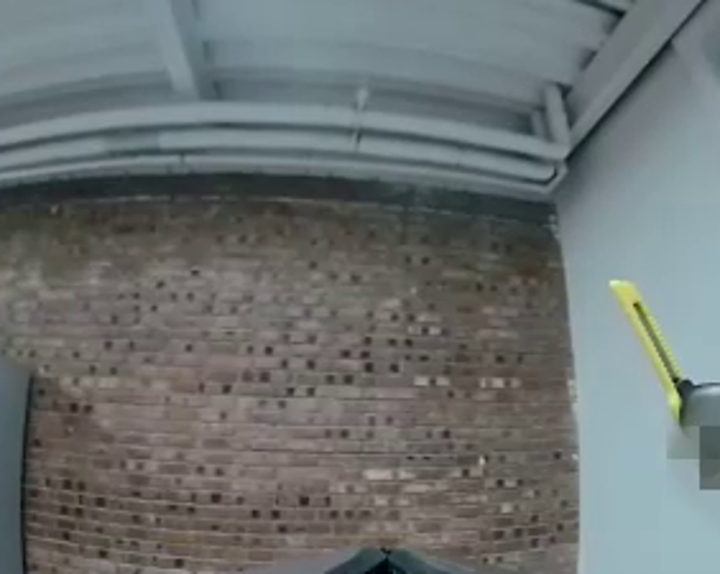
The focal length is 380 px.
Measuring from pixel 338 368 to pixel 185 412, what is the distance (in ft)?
2.186

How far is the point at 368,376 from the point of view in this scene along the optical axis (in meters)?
1.595

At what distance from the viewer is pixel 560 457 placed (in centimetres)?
153.9

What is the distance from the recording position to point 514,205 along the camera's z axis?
2.009 m

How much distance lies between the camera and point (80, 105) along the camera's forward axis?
1.732 meters

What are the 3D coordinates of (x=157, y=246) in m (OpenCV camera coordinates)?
(-0.936, -0.211, 1.708)

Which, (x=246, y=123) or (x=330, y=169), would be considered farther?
(x=330, y=169)

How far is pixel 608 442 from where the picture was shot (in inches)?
54.15

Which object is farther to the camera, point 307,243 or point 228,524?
point 307,243

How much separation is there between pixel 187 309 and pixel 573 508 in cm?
198.9

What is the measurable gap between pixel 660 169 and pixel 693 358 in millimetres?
737

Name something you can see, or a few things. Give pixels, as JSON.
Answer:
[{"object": "yellow knife", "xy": [649, 345]}]

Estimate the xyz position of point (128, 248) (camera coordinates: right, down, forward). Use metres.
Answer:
(-1.075, -0.208, 1.690)

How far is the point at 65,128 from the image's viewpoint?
4.748 ft

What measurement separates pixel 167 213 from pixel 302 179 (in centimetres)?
66.7

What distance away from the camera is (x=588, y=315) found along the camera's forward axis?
5.425ft

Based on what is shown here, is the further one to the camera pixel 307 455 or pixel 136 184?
pixel 136 184

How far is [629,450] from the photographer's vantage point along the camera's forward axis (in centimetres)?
124.9
